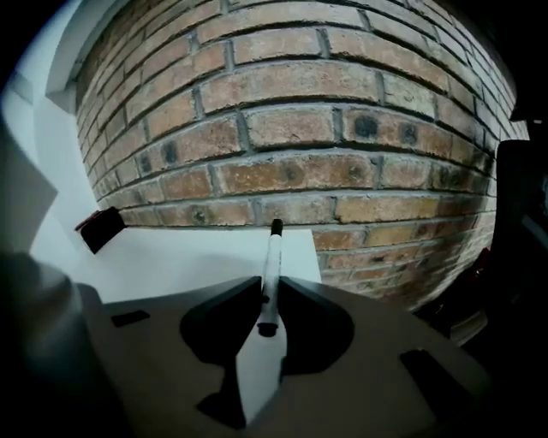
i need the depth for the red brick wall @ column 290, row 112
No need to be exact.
131 mm

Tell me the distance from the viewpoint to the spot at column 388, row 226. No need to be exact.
186 mm

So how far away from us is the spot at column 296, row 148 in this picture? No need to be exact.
152 mm

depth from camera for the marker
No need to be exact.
117 mm

